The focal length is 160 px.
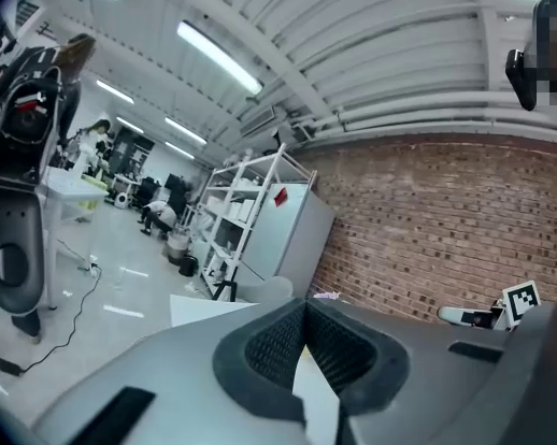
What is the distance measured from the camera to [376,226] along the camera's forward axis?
1.320 meters

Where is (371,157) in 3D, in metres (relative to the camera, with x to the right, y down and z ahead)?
(1.039, -0.747, 1.575)

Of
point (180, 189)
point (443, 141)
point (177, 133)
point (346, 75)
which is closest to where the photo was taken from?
point (443, 141)

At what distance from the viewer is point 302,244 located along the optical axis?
1.385 m

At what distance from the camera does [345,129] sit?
1.670 meters

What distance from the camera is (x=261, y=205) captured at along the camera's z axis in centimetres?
169.7

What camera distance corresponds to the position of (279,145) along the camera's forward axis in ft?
7.632

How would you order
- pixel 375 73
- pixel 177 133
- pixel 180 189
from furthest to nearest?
pixel 180 189
pixel 177 133
pixel 375 73

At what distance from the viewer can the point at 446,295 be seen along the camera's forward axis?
0.734m

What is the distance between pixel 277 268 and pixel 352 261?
69.9cm

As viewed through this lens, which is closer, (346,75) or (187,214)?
(346,75)

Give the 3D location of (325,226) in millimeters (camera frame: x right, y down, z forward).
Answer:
(457, 38, 1546)

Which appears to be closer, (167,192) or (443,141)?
(443,141)

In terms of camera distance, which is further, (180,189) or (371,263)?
(180,189)

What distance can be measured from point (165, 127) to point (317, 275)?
5881mm

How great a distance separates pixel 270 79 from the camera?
1.750 m

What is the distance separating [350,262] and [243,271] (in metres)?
1.007

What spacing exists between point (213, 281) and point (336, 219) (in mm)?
1681

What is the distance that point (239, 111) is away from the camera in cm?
273.5

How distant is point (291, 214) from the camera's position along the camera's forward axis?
1.301m

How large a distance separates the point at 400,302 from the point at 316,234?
92.1 centimetres

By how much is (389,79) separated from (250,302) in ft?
8.231

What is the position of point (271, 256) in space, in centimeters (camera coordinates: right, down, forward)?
(-6.0, 27.6, 131.6)
